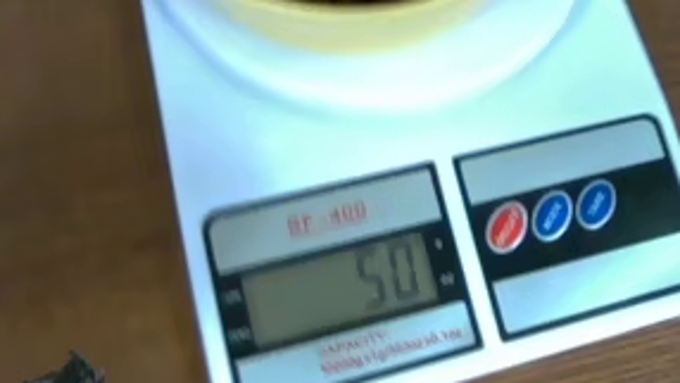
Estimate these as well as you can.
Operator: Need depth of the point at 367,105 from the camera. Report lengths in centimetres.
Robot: Estimated at 22.5 cm.
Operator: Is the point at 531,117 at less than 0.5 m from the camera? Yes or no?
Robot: yes
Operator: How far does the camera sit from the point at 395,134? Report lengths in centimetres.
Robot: Approximately 23.2 cm.
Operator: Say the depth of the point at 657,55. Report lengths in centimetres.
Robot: I'd estimate 26.5 cm.
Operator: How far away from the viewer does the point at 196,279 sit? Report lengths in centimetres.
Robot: Roughly 22.4 cm.
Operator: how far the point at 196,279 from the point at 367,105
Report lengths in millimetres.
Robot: 68 mm
